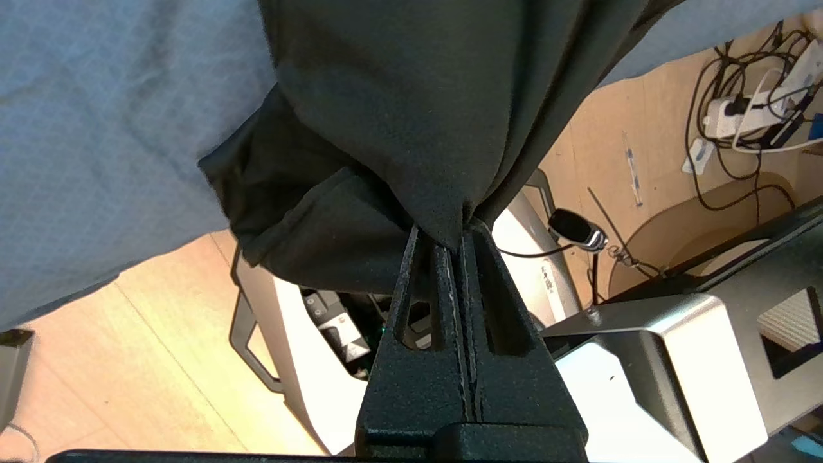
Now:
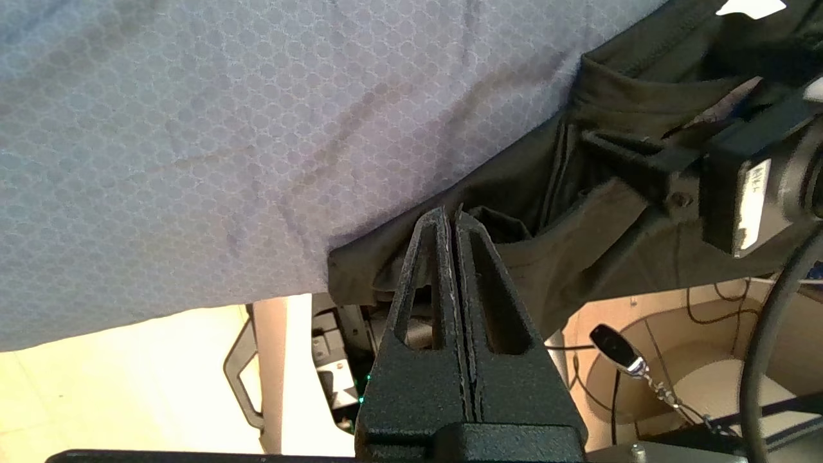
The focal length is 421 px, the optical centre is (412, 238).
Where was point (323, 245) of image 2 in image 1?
[194, 164]
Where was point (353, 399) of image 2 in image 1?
[364, 349]
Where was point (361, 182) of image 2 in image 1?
[201, 87]
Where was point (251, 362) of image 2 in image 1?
[254, 331]
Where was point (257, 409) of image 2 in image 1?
[273, 375]
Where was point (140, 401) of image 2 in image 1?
[178, 395]
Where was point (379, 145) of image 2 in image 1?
[201, 41]
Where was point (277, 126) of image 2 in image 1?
[84, 41]
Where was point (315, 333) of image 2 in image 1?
[307, 292]
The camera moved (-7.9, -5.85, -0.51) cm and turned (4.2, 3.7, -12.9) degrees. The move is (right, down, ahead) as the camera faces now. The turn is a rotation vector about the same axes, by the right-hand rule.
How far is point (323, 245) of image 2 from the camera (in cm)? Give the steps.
Match in image 1: (194, 164)
Lens distortion: small
With the camera's turn undone = (194, 164) rotated by (-4.2, -3.7, 12.9) degrees = (181, 143)
Parallax in x = 181 − 323 = -142 px
Pixels from centre = 181 − 412 = -231 px
Depth = (focal length × move right − pixels from centre × move ahead) ÷ parallax = (421 × (-7.9) − (-231) × (-0.51)) ÷ (-142) = (-3325.9 − 117.81) ÷ (-142) = -3443.71 ÷ (-142) = 24.3 cm
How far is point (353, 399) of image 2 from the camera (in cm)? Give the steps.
Match in image 1: (364, 349)
Lens distortion: small
With the camera's turn undone = (364, 349) rotated by (-4.2, -3.7, 12.9) degrees = (307, 367)
Parallax in x = 307 − 353 = -46 px
Pixels from centre = 307 − 412 = -105 px
Depth = (focal length × move right − pixels from centre × move ahead) ÷ parallax = (421 × (-7.9) − (-105) × (-0.51)) ÷ (-46) = (-3325.9 − 53.55) ÷ (-46) = -3379.45 ÷ (-46) = 73.5 cm
